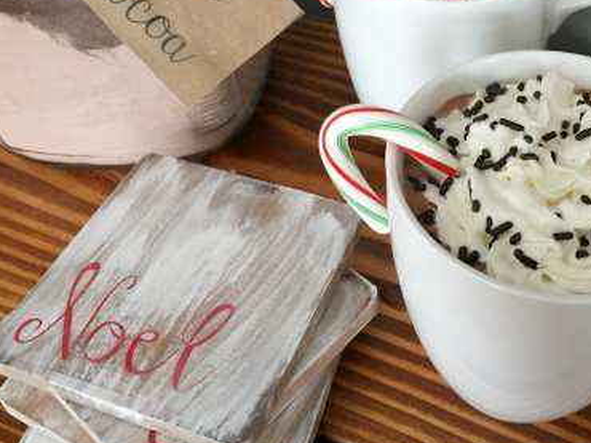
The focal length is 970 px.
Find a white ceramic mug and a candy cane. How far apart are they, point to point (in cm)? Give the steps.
White ceramic mug: pixel (585, 330), depth ≈ 25.2 cm
Candy cane: pixel (385, 131), depth ≈ 27.5 cm
Gap in the image plane ≈ 7.3 cm
Depth gap = 27.5 − 25.2 = 2.3 cm
Straight-line distance = √(gap in the image plane² + depth gap²) = √(7.3² + 2.3²) = 7.7 cm
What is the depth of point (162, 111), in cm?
35.0
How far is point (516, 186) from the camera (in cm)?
28.1
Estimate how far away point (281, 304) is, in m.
0.30
